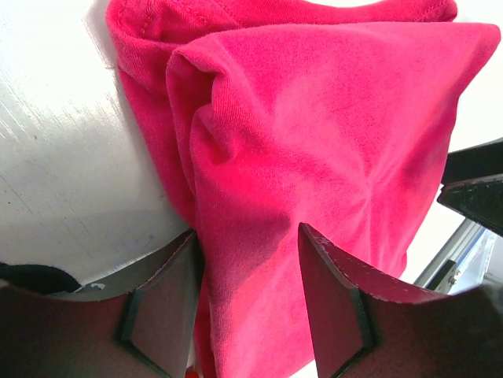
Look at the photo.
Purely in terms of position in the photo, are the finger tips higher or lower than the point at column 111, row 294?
higher

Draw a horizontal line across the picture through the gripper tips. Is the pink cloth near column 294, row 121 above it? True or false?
true

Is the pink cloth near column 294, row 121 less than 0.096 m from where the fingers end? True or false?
true

